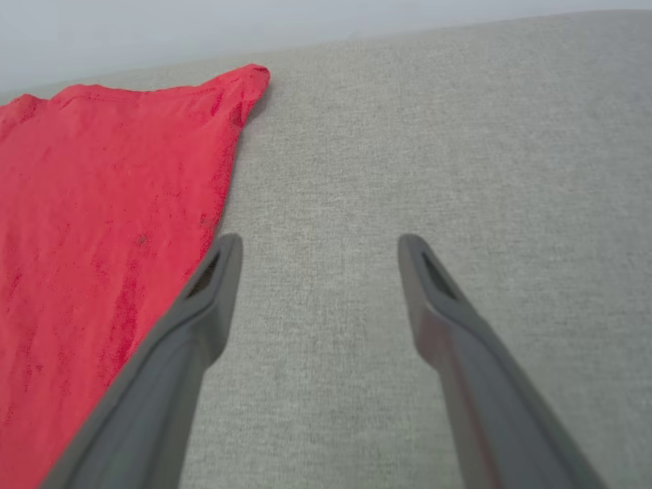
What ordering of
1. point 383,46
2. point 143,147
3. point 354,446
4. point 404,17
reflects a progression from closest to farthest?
point 354,446 < point 143,147 < point 383,46 < point 404,17

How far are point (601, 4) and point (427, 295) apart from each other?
577 mm

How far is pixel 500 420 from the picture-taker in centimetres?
6.6

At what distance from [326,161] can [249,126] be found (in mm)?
74

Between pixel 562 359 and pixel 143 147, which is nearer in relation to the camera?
pixel 562 359

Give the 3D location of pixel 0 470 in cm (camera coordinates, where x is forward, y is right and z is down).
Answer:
(18.5, -15.9, 11.1)

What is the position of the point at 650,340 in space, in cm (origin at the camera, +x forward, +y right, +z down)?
(17.7, 14.4, 4.3)

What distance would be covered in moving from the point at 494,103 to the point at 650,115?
0.312 ft

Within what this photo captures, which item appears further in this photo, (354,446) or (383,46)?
(383,46)

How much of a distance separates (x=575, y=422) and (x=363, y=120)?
207mm

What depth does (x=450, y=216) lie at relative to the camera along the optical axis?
8.66 inches

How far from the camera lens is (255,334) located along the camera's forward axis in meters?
0.198

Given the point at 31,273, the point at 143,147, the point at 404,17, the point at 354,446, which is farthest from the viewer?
the point at 404,17

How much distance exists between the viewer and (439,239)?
0.699ft

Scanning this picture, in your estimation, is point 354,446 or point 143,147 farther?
point 143,147

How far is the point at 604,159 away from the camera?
23.0cm

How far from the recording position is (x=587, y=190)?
0.721ft

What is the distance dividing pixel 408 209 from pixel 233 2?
0.415 meters

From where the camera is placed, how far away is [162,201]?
0.837 feet

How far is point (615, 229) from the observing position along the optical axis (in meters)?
0.205

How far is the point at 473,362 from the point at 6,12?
71.0cm

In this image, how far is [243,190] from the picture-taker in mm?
250

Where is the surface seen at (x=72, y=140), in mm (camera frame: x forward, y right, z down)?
(314, -212, -87)
